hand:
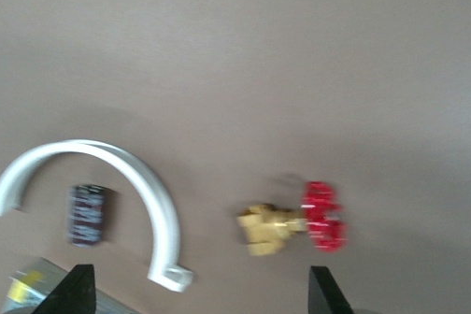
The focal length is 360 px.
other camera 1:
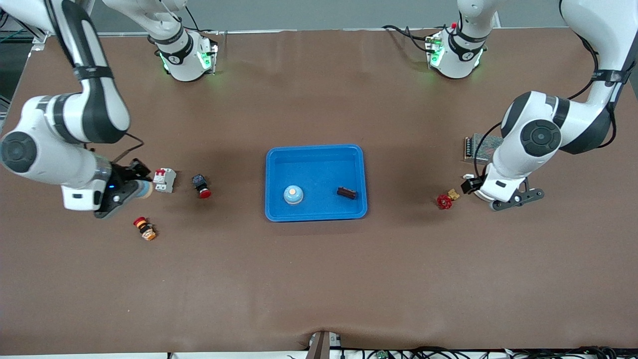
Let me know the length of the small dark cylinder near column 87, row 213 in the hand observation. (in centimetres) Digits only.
5.0
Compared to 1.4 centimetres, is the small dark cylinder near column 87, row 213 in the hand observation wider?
Yes.
